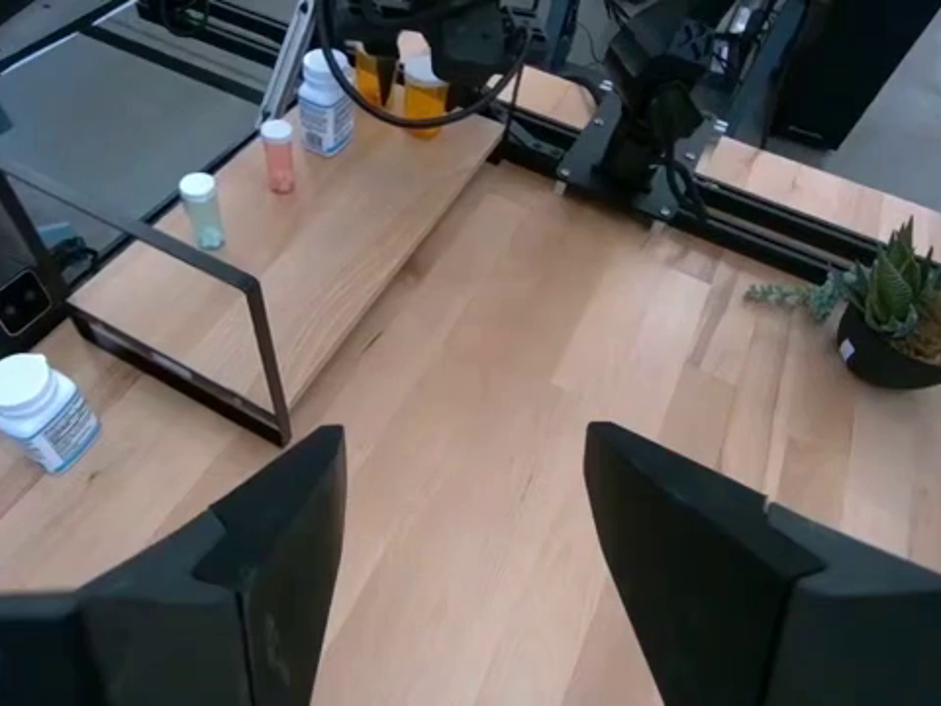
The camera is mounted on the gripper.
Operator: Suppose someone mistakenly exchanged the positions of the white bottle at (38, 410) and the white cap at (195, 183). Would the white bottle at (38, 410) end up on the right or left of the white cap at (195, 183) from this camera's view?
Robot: right
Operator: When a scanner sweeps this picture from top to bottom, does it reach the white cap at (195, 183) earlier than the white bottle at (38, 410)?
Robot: yes
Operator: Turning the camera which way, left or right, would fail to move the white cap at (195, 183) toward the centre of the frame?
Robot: right
